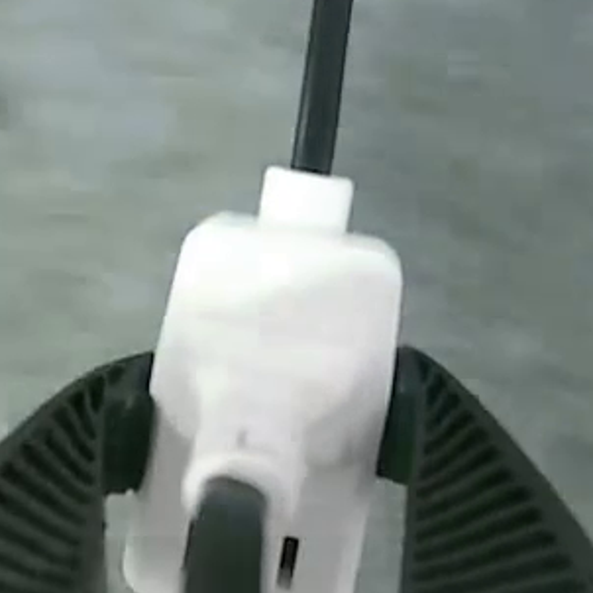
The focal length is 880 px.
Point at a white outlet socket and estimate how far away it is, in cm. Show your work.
Location: (273, 342)
Edge pixels: (151, 373), (385, 415)
Size in the image = sqrt((385 - 151)^2 + (415 - 373)^2) = 238 px
True size ≈ 3.2 cm
Distance from the camera = focal length * true size / size in the image = 880 * 3.2 / 238 = 11.8 cm
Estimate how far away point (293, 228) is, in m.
0.12
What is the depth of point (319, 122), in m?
0.14
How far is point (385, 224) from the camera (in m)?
0.21
